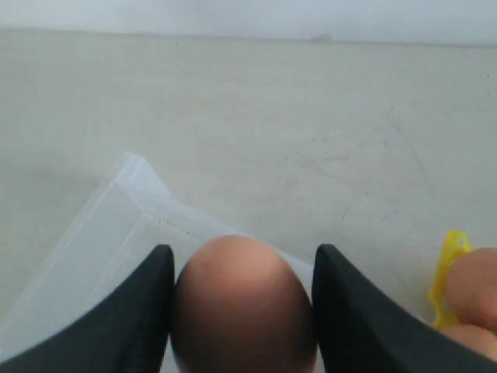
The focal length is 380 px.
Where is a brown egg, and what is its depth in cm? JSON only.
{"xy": [242, 314], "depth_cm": 9.1}
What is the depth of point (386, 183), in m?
0.330
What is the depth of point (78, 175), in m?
0.400
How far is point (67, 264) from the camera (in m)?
0.309
